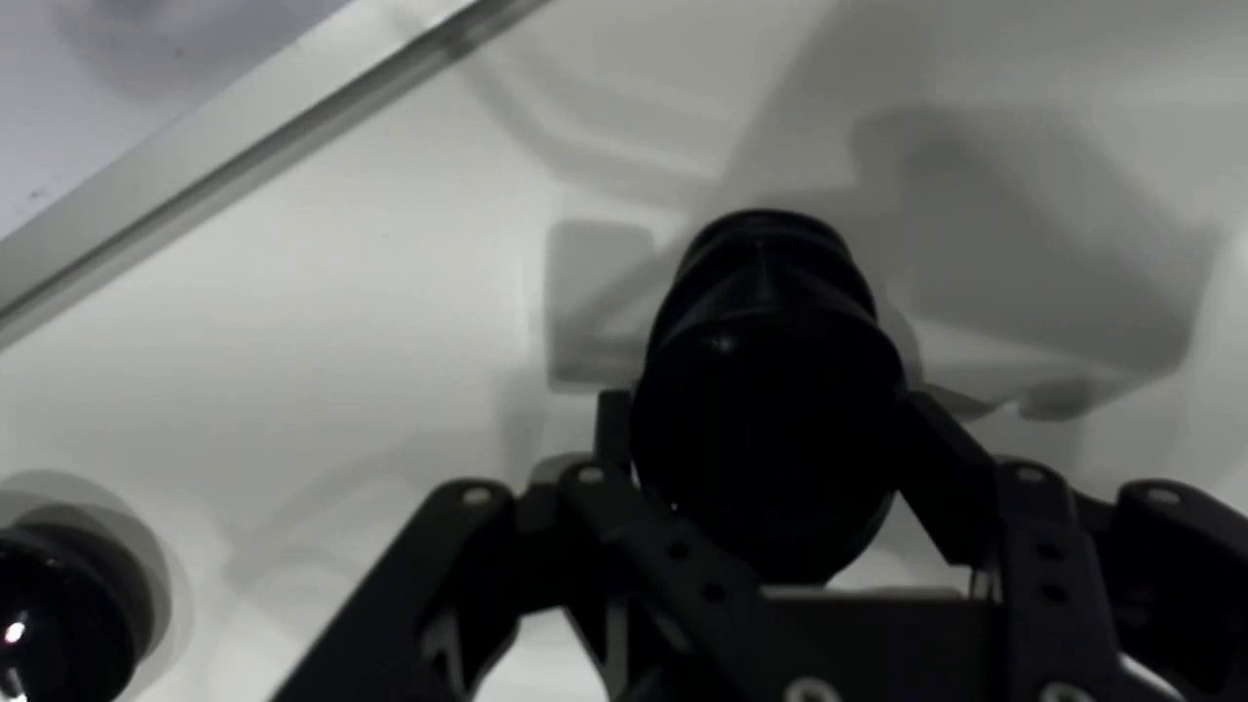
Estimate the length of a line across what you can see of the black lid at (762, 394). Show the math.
True size ≈ 5.0 cm
Endpoints: (640, 377), (894, 413)
Size in the image = sqrt((894 - 640)^2 + (413 - 377)^2) = 257 px
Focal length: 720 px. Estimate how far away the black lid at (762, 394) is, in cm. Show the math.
Distance = focal length * true size / size in the image = 720 * 5.0 / 257 = 14.0 cm
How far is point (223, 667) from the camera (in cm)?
22.0
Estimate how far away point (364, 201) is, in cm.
16.5
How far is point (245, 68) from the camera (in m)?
0.149
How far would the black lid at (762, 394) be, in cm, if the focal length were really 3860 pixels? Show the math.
Distance = focal length * true size / size in the image = 3860 * 5.0 / 257 = 75.1 cm
